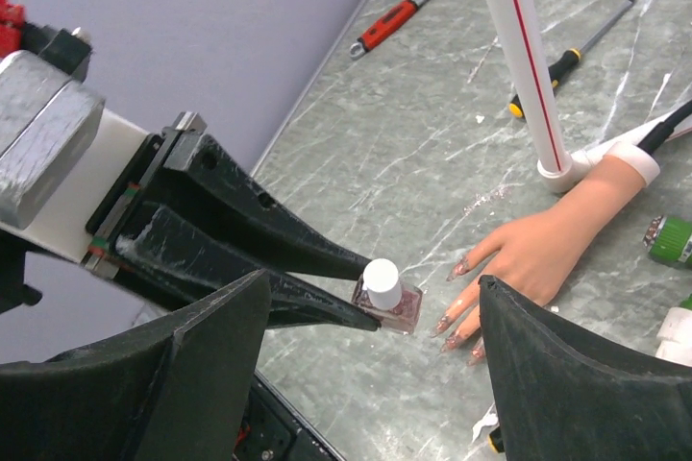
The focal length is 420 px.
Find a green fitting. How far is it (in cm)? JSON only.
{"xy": [676, 242], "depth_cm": 35.8}
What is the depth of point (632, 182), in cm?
37.8
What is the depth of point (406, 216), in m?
0.54
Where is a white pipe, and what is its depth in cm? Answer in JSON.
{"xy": [549, 151], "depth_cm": 38.1}
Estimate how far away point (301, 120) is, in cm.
70.7
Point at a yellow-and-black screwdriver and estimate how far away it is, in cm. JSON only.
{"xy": [565, 64], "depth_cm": 49.3}
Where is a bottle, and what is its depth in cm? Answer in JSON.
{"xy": [387, 297], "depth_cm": 18.6}
